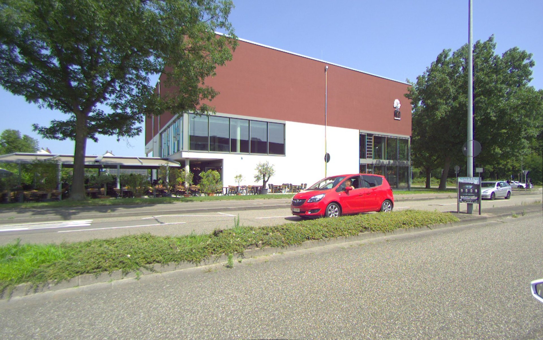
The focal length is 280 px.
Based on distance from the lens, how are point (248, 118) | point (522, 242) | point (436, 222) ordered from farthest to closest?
point (248, 118), point (436, 222), point (522, 242)

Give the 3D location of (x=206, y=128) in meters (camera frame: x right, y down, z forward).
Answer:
(-6.03, -3.75, 25.12)

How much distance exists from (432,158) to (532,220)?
1636 inches

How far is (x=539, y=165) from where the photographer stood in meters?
69.7

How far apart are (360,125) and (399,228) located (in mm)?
29616

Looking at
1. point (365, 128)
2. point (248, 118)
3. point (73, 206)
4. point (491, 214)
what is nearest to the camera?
point (491, 214)

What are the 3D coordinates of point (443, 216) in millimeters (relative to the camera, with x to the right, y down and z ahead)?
(4939, 1235, 8106)

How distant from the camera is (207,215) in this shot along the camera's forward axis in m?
10.6

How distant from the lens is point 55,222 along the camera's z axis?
899 centimetres

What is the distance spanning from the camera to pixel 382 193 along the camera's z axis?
10326 mm

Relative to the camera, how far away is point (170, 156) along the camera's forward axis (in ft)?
94.0

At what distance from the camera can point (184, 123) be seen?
952 inches

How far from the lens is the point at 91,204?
13433mm

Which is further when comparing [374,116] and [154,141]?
[154,141]

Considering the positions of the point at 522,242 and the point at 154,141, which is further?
the point at 154,141

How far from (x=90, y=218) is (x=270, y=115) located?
2040cm

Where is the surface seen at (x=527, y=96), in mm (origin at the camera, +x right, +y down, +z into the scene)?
(23320, -6669, 25580)

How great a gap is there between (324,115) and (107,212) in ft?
83.1

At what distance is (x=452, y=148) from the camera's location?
30.7m

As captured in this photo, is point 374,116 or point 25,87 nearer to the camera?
point 25,87

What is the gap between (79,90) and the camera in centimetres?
1303

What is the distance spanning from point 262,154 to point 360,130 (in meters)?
14.0

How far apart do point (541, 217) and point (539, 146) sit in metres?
94.1
